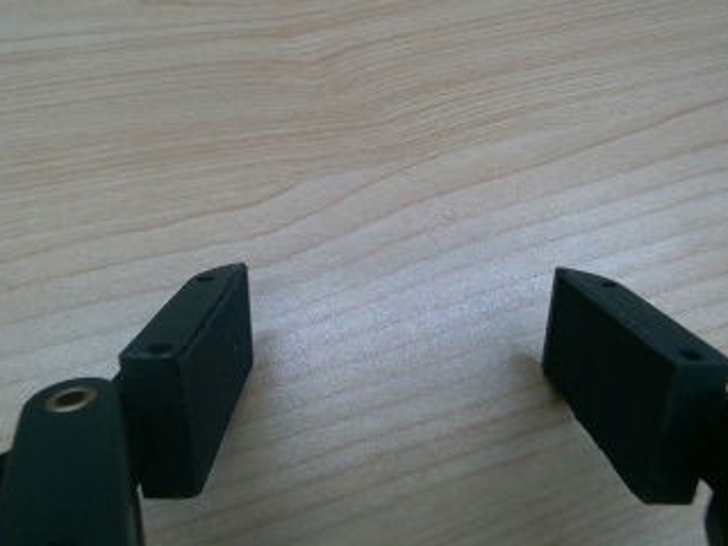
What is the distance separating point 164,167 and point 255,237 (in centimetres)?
3.5

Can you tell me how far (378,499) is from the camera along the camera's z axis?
97 millimetres

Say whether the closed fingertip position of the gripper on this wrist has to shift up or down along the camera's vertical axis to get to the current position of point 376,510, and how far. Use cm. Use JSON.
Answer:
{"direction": "down", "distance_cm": 3.9}

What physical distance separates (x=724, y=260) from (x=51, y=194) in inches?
6.89

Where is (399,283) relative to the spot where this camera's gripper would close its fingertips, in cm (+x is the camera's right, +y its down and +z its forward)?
(0.1, -0.5, 0.6)

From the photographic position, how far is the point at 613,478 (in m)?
0.10

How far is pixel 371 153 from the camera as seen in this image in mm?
139

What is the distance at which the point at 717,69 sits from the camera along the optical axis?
0.16 meters

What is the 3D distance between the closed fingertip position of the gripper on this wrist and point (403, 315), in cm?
0.4

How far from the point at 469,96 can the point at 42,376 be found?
136 millimetres

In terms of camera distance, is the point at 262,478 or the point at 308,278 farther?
the point at 308,278

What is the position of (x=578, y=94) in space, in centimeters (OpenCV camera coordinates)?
(6.6, -5.5, 15.4)

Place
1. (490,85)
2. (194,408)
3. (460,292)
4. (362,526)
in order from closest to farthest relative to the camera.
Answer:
(194,408), (362,526), (460,292), (490,85)

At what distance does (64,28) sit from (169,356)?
6.03 inches

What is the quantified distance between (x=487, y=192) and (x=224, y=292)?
0.08 m

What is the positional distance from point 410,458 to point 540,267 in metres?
0.06

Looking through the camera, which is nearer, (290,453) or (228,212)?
(290,453)

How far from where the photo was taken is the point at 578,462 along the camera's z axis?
0.332 feet

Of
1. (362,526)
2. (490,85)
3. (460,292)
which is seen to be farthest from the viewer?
(490,85)

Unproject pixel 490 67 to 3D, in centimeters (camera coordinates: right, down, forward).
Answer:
(4.0, -6.6, 15.8)

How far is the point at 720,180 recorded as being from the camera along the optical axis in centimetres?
13.9

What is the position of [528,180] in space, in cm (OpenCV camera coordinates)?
(4.5, -2.5, 13.6)

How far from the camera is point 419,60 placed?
15.9 centimetres

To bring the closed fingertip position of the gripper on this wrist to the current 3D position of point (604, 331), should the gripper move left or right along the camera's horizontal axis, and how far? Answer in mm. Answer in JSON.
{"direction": "right", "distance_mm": 30}

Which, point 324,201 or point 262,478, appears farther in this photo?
point 324,201

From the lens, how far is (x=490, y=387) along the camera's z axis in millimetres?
108

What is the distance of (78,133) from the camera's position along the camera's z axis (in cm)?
13.9
